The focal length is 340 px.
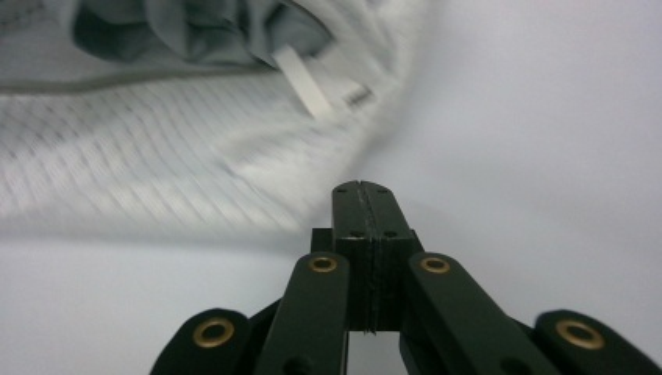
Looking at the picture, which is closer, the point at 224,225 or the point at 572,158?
the point at 224,225

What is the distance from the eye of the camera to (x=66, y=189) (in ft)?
0.377

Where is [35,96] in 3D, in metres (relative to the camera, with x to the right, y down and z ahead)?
(-0.128, -0.039, 0.146)

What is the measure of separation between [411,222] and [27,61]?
0.194 metres

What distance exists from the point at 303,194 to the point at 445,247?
0.192 ft

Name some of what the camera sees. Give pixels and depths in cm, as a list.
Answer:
- garment [156,188]: 11.5 cm

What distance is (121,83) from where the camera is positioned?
15.2 centimetres

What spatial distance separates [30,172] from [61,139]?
17 mm

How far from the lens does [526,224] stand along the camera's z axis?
0.136 metres

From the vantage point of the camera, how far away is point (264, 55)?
0.493ft

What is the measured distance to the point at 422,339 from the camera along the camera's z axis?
68 mm

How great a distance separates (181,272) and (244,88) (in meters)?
0.086

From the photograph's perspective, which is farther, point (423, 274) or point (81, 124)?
point (81, 124)

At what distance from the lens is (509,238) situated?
13.3cm

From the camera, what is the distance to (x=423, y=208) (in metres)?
0.137

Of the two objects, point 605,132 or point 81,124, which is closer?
point 81,124

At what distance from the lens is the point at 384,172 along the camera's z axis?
5.28 inches

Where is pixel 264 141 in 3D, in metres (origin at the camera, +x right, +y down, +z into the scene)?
(-0.025, -0.018, 0.131)
